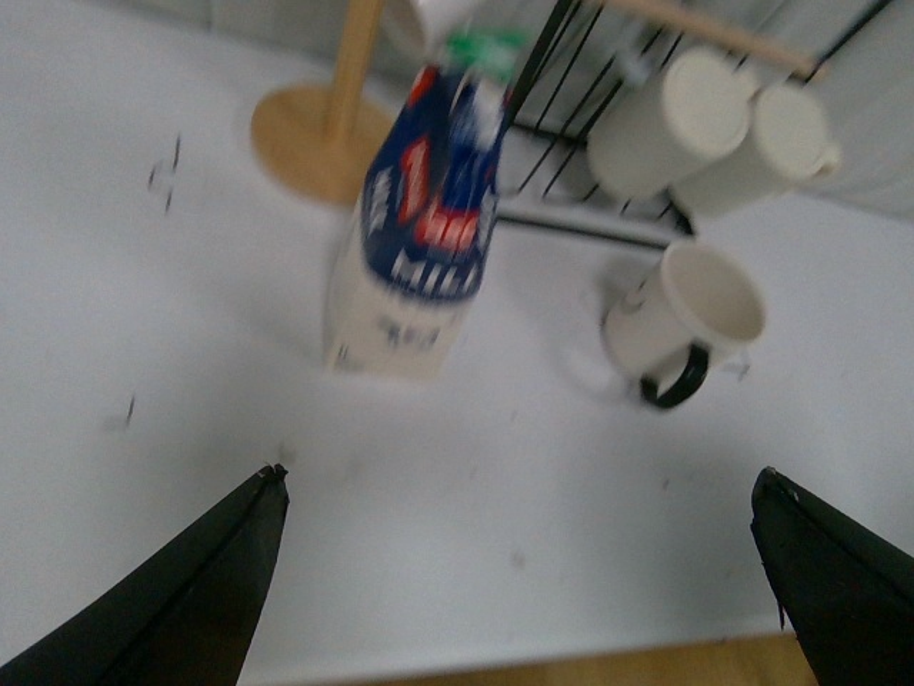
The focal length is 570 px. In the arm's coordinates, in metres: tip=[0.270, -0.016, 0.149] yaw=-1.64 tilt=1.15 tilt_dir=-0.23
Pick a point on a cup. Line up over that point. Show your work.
Cup: pixel (686, 322)
Where the gripper would land: (301, 642)
Offset right in the picture ≈ 0.208 m
Offset up in the picture ≈ 0.192 m
Picture right, in the arm's axes = (cos(yaw), sin(yaw)) = (cos(-1.64), sin(-1.64)) = (-0.069, -0.998)
Picture up, in the arm's axes = (-sin(yaw), cos(yaw)) = (0.998, -0.069)
Move = offset right · picture right + offset up · picture up = 0.208 · (-0.069, -0.998) + 0.192 · (0.998, -0.069) = (0.177, -0.221) m
Goal = tip + move = (0.270, -0.016) + (0.177, -0.221) = (0.447, -0.237) m
Length of the move = √(0.177² + (-0.221)²) = 0.283 m
Already lined up (within 0.02 m)? 0.283 ≥ 0.02, so no
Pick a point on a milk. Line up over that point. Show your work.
Milk: pixel (422, 243)
Where the gripper would land: (301, 642)
Offset right in the picture ≈ 0.006 m
Offset up in the picture ≈ 0.135 m
Picture right, in the arm's axes = (cos(yaw), sin(yaw)) = (cos(-1.64), sin(-1.64)) = (-0.069, -0.998)
Picture up, in the arm's axes = (-sin(yaw), cos(yaw)) = (0.998, -0.069)
Move = offset right · picture right + offset up · picture up = 0.006 · (-0.069, -0.998) + 0.135 · (0.998, -0.069) = (0.134, -0.015) m
Goal = tip + move = (0.270, -0.016) + (0.134, -0.015) = (0.404, -0.031) m
Length of the move = √(0.134² + (-0.015)²) = 0.135 m
Already lined up (within 0.02 m)? 0.135 ≥ 0.02, so no
